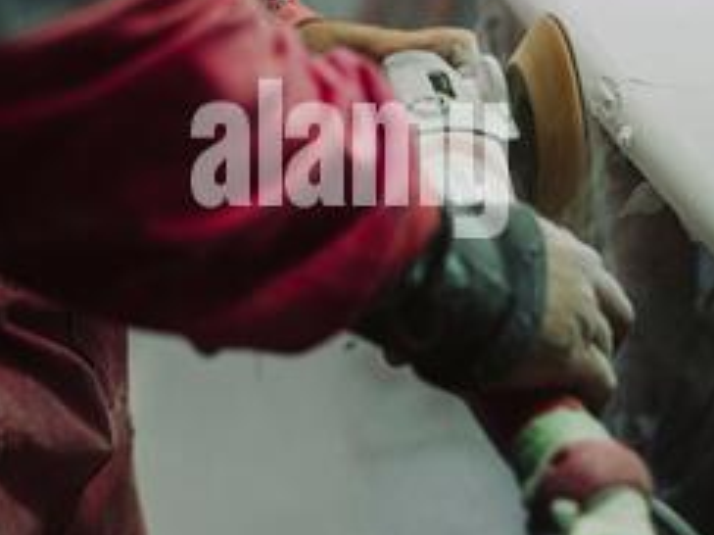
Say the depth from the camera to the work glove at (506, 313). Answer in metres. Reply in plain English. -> Estimated at 1.28 m.
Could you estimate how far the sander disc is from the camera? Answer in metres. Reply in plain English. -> Around 1.76 m.
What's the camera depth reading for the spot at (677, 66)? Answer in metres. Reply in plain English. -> It's about 1.88 m away.
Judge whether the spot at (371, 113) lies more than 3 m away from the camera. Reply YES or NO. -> NO
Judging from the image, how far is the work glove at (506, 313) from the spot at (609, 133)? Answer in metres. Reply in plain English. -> Best guess: 0.59 m.
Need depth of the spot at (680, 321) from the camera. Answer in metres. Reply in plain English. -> Around 2.06 m.
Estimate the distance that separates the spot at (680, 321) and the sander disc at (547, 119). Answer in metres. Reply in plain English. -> Roughly 0.39 m in a straight line.
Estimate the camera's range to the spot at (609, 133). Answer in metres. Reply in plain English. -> Estimated at 1.84 m.
